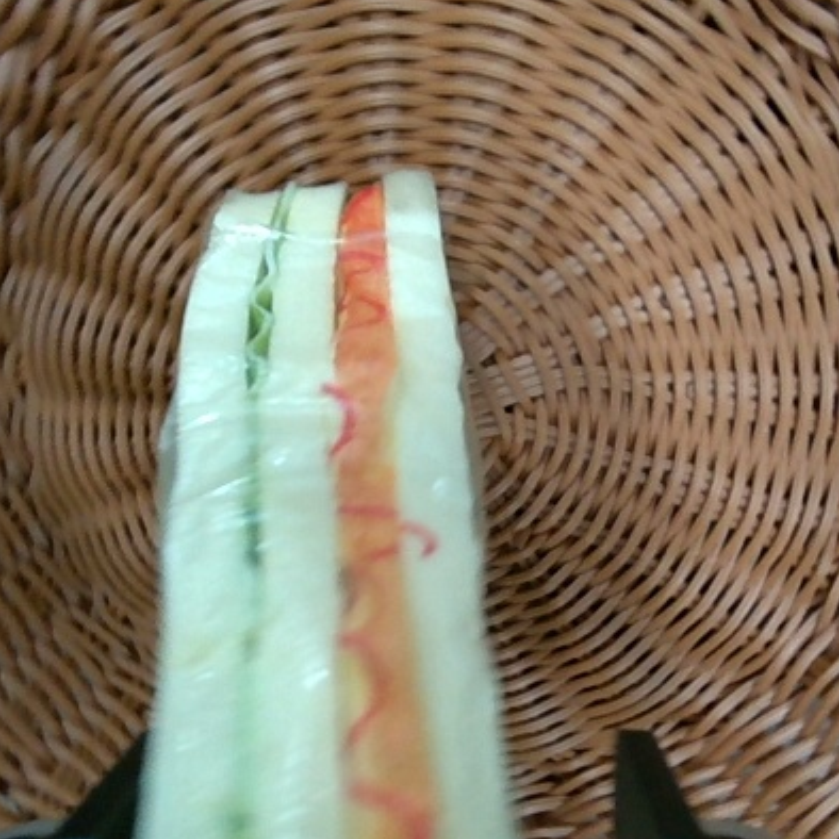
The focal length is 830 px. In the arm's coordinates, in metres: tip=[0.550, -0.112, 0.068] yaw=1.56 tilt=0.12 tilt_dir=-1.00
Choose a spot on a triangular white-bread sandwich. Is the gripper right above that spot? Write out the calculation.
Triangular white-bread sandwich: pixel (339, 610)
Going straight down, the gripper lands at: (406, 754)
Offset right in the image ≈ -0.004 m
Offset up in the image ≈ 0.041 m
Image right, in the arm's axes = (cos(yaw), sin(yaw)) = (cos(1.56), sin(1.56)) = (0.011, 1.000)
Image up, in the arm's axes = (-sin(yaw), cos(yaw)) = (-1.000, 0.011)
Move = offset right × image right + offset up × image up = -0.004 × (0.011, 1.000) + 0.041 × (-1.000, 0.011) = (-0.041, -0.004) m
Target = tip + move = (0.550, -0.112) + (-0.041, -0.004) = (0.509, -0.116) m
Length of the move = √((-0.041)² + (-0.004)²) = 0.041 m
Lined up (within 0.02 m)? 0.041 ≥ 0.02, so no
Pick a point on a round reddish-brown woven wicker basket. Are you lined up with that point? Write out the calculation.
Round reddish-brown woven wicker basket: pixel (803, 395)
Going straight down, the gripper lands at: (406, 754)
Offset right in the image ≈ 0.086 m
Offset up in the image ≈ 0.065 m
Image right, in the arm's axes = (cos(yaw), sin(yaw)) = (cos(1.56), sin(1.56)) = (0.011, 1.000)
Image up, in the arm's axes = (-sin(yaw), cos(yaw)) = (-1.000, 0.011)
Move = offset right × image right + offset up × image up = 0.086 × (0.011, 1.000) + 0.065 × (-1.000, 0.011) = (-0.064, 0.087) m
Target = tip + move = (0.550, -0.112) + (-0.064, 0.087) = (0.486, -0.025) m
Length of the move = √((-0.064)² + 0.087²) = 0.108 m
Lined up (within 0.02 m)? 0.108 ≥ 0.02, so no
